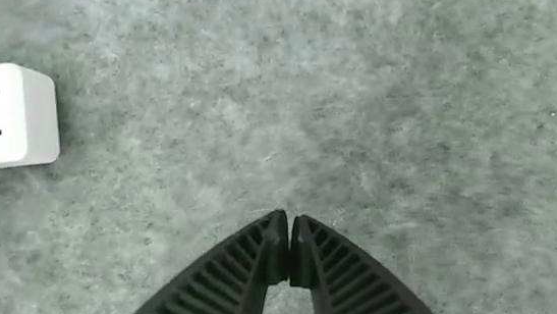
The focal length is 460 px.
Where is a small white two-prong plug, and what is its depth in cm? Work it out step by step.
Pixel: (23, 97)
Opposite edges: (25, 68), (25, 165)
Span in pixels = 165 − 68 = 97 px
Actual span ≈ 3.0 cm
Depth = focal length × actual span ÷ span in pixels = 460 × 3.0 ÷ 97 = 14.2 cm
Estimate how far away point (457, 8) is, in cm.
16.3
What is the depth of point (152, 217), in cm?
15.7
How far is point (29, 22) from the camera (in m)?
0.16
